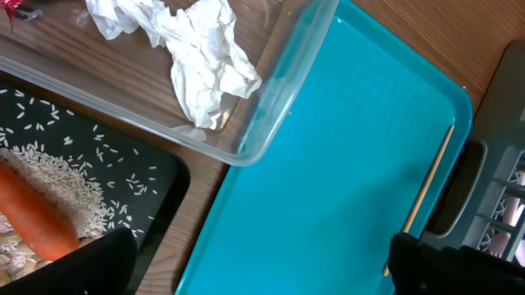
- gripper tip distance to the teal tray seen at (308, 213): 25.1 cm
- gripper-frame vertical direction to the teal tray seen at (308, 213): down
